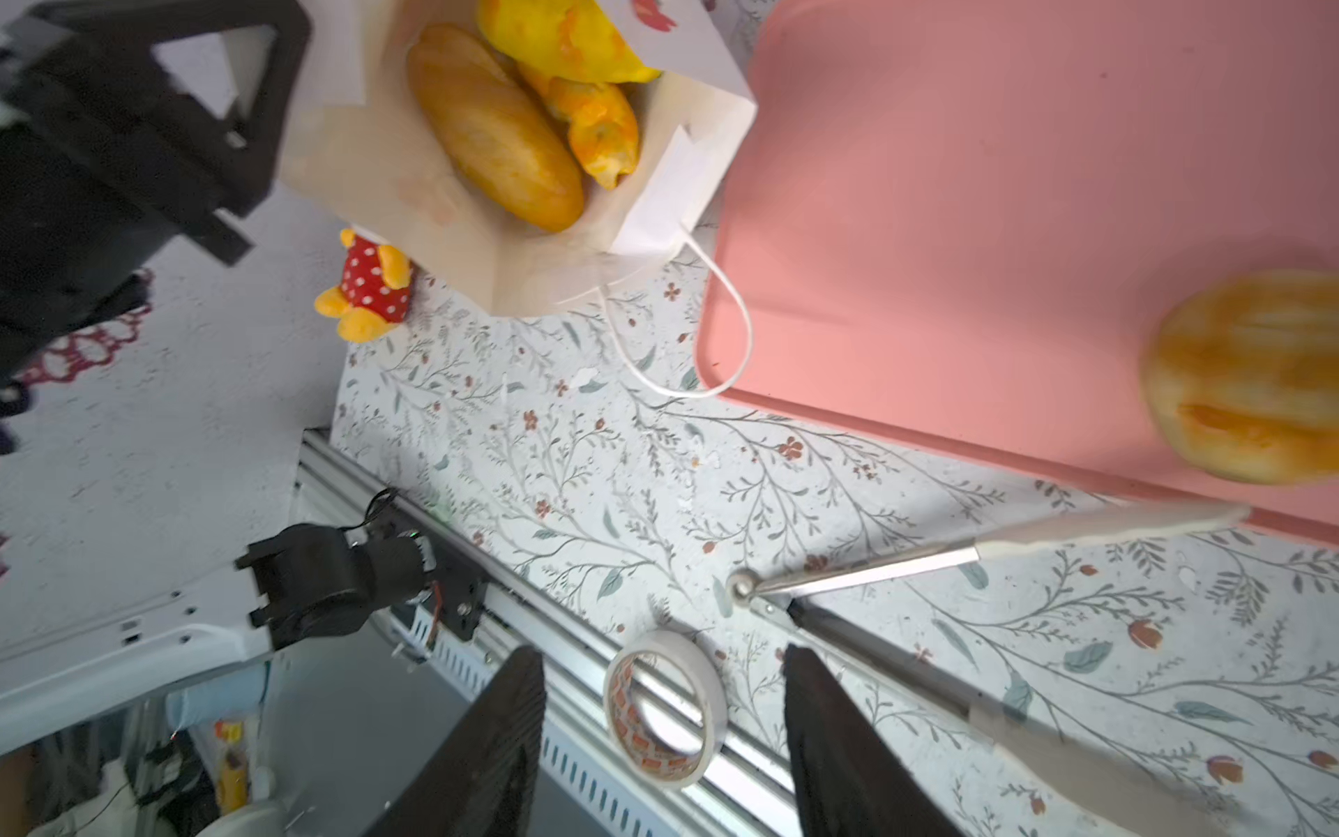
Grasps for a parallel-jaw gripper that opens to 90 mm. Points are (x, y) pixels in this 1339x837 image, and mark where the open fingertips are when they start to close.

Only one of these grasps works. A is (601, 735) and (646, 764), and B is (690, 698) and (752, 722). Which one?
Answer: B

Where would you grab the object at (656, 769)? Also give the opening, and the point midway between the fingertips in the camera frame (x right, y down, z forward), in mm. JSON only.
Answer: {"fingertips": [[692, 734], [721, 778]], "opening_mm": 31, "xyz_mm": [29, 232, 331]}

